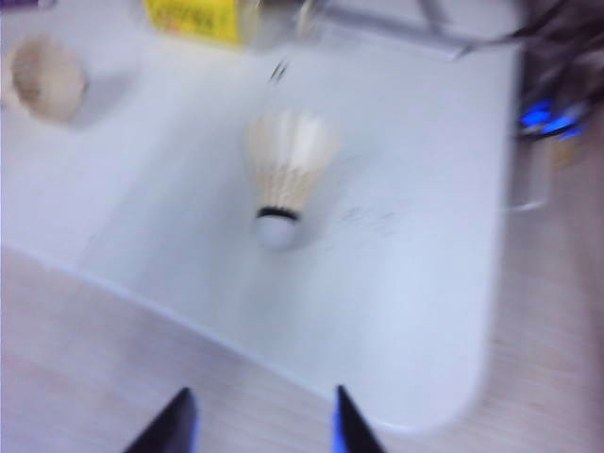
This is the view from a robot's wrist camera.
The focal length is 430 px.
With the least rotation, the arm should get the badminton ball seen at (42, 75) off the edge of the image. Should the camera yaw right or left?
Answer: right
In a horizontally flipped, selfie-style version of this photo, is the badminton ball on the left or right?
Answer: right
